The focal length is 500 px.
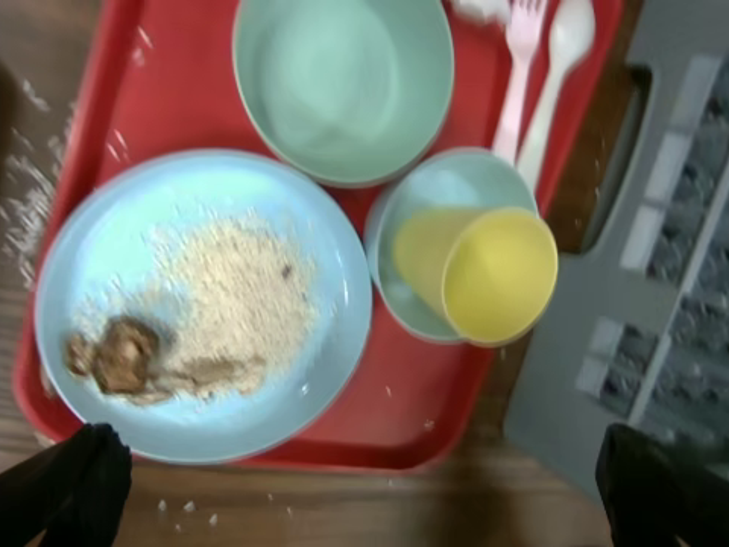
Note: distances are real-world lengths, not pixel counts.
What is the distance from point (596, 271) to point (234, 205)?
0.875ft

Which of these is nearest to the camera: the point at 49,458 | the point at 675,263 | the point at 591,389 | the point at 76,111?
the point at 49,458

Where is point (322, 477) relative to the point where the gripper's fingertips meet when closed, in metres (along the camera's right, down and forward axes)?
(-0.030, 0.117, 0.267)

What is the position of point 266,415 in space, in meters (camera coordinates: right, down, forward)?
(-0.064, 0.093, 0.323)

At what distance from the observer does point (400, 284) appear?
31.7 centimetres

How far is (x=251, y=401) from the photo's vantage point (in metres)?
0.319

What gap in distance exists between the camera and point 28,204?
254mm

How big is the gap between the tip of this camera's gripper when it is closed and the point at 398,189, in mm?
206

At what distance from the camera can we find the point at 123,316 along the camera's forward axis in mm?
275

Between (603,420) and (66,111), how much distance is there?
0.383 m

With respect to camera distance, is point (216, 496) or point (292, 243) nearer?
point (292, 243)

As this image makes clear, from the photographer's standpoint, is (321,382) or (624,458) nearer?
(624,458)

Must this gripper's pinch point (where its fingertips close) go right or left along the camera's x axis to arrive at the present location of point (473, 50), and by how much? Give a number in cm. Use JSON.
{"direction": "right", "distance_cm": 7.3}

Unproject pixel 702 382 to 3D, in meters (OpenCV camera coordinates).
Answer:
(0.274, 0.088, 0.396)

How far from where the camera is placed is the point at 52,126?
25.0cm

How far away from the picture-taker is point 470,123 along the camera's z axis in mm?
337

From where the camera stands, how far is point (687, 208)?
32.6 centimetres

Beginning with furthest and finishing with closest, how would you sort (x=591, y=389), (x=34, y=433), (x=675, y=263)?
(x=591, y=389) → (x=675, y=263) → (x=34, y=433)

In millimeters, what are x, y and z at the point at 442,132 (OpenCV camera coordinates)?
(52, -94, 331)

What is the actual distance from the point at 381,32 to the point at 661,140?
21.0cm

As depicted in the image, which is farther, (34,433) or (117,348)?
(34,433)

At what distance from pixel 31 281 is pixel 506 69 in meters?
0.318

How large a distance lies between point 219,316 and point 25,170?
0.410 ft

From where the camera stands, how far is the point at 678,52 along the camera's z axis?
341 millimetres

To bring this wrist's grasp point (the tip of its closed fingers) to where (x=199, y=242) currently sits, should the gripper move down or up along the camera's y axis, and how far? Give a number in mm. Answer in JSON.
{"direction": "up", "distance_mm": 52}

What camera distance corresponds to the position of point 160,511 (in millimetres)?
322

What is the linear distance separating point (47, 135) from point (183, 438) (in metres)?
0.186
